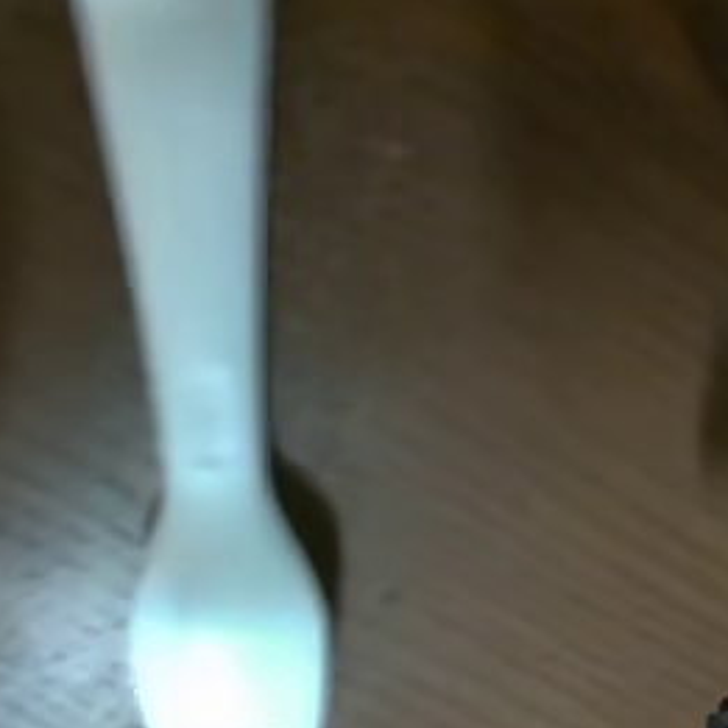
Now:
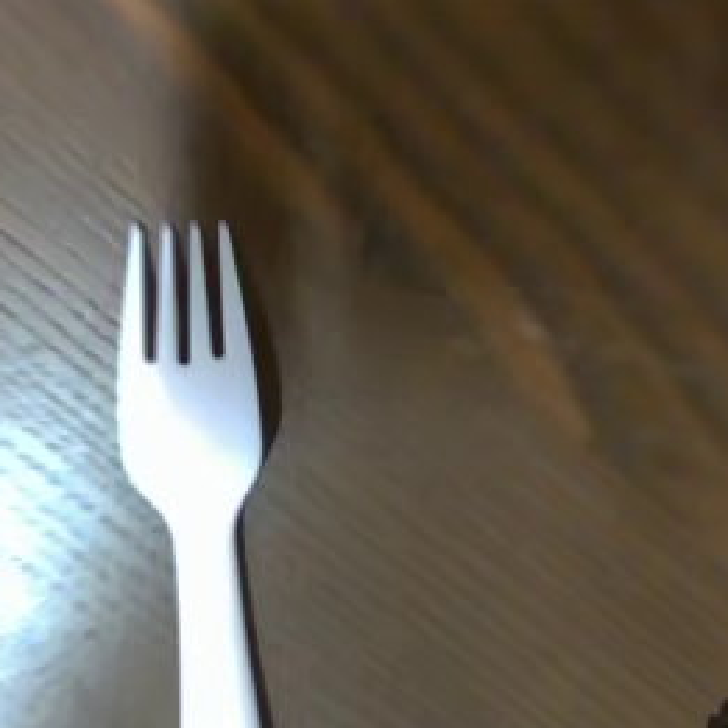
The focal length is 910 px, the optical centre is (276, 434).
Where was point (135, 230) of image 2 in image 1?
out of view
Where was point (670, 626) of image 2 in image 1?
[400, 110]
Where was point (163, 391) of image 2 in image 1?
out of view
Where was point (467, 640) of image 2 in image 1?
[29, 192]
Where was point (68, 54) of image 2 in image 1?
out of view
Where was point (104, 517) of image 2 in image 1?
out of view
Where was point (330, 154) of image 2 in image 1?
out of view
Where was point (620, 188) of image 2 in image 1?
out of view
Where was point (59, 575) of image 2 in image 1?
out of view
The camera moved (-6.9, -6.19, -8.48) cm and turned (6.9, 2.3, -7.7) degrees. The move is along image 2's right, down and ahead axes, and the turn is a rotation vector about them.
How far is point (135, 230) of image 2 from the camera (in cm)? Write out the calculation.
Match in image 1: out of view, so can't triangulate
Estimated depth ≈ 16.3 cm
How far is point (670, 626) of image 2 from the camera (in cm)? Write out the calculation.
Match in image 1: (400, 110)
Lens distortion: small
With the camera's turn undone = (400, 110) rotated by (-6.9, -2.3, 7.7) degrees = (393, 246)
Shift in y = 246 - 626 = -380 px
Pixels from centre = 246 - 434 = -188 px
Depth = (focal length * move down - pixels from centre * move ahead) / shift = (910 * (-6.19) - (-188) * (-8.48)) / (-380) = (-5632.9 - 1594.24) / (-380) = -7227.14 / (-380) = 19.0 cm
